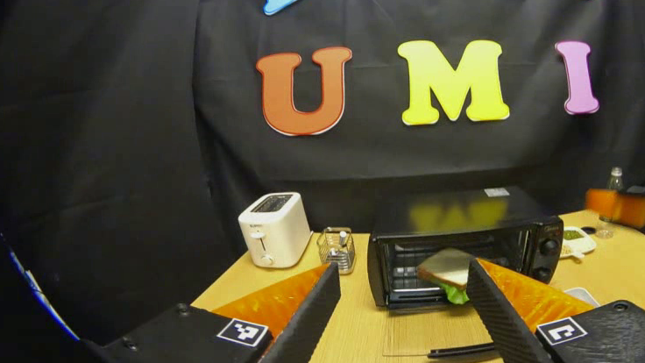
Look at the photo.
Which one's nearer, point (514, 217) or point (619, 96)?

point (514, 217)

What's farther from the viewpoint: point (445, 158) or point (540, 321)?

point (445, 158)

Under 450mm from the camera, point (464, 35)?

No.

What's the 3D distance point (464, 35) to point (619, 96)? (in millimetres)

652

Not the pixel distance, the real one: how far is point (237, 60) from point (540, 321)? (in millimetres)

997

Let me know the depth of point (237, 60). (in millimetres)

837

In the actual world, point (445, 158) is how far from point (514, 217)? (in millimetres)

402

